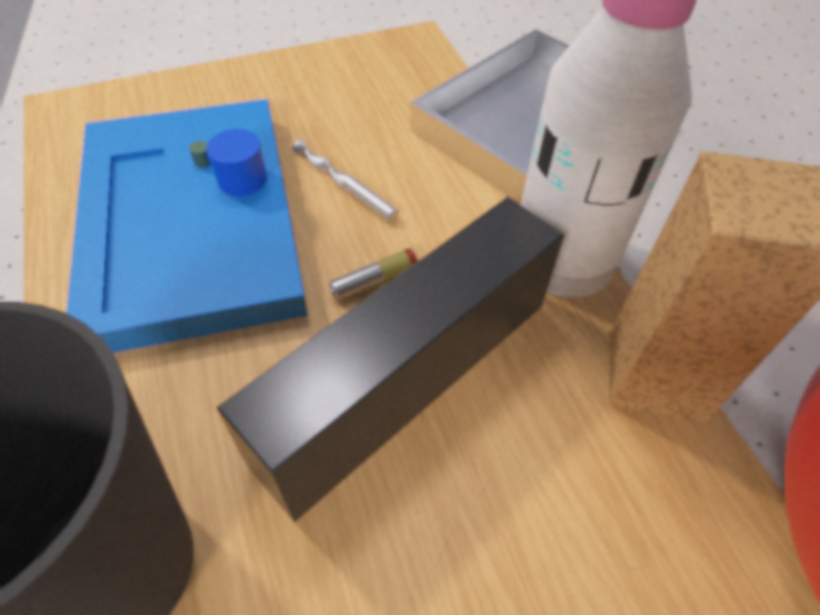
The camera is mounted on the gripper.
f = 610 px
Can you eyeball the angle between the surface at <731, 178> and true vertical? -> 90°
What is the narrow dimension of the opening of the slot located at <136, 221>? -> 2.8 centimeters
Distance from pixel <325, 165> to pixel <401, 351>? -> 16.3 centimeters
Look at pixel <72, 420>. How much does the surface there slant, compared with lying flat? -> 83°
